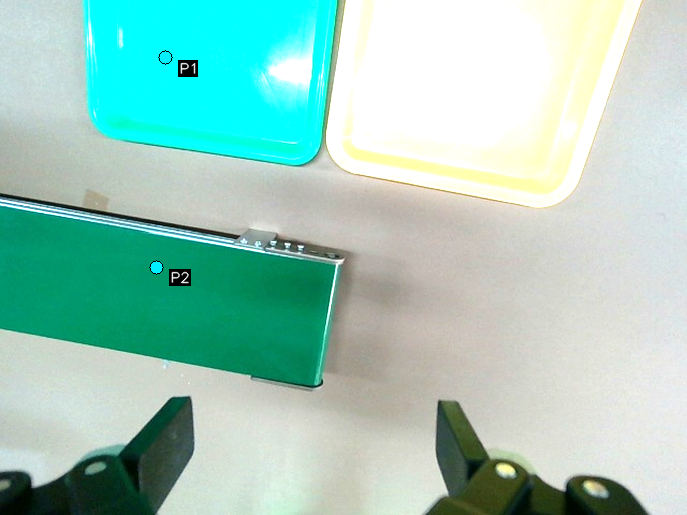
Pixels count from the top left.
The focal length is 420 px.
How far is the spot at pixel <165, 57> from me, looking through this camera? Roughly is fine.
0.44 metres
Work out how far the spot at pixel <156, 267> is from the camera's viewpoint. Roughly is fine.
0.44 metres
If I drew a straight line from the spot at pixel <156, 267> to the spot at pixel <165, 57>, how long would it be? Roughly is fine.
0.23 metres
